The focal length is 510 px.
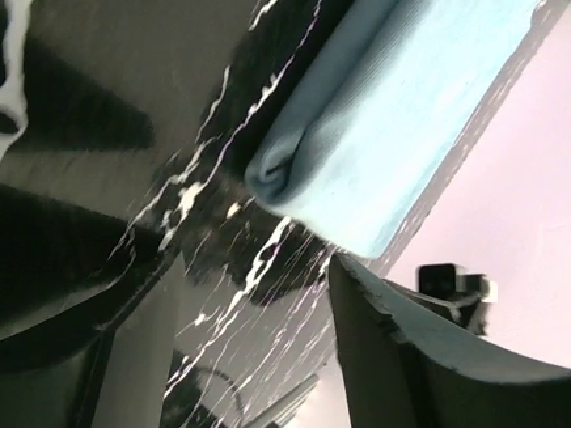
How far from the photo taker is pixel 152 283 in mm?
117

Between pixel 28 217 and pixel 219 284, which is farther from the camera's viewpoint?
pixel 219 284

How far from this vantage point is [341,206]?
21.1 centimetres

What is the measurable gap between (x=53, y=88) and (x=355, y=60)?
0.298ft

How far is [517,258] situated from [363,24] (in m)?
0.706

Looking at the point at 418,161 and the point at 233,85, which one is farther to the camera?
the point at 418,161

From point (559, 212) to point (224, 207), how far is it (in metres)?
0.726

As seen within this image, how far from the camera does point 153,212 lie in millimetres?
130

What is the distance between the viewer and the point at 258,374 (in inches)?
14.41

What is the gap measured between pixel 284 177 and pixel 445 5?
7.8 centimetres

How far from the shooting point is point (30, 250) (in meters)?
0.099

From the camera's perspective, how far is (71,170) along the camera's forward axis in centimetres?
9.6

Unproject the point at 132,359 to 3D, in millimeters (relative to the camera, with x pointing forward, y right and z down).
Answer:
(99, -30, 29)

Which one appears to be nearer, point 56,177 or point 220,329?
point 56,177

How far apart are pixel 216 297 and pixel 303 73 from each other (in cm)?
9.6

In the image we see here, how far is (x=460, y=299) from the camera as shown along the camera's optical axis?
467 millimetres

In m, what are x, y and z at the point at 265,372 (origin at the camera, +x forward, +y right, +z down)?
(0.387, -0.016, 0.119)

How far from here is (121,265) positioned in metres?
0.131

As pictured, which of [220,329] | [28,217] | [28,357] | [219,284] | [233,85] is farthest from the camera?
[220,329]

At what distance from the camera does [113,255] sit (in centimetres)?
12.5

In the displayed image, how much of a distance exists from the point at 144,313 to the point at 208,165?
0.048 m

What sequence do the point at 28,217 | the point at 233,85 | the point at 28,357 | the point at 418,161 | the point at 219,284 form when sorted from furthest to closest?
the point at 418,161, the point at 219,284, the point at 233,85, the point at 28,217, the point at 28,357

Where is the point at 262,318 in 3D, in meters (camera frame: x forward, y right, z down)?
(0.285, -0.013, 0.058)
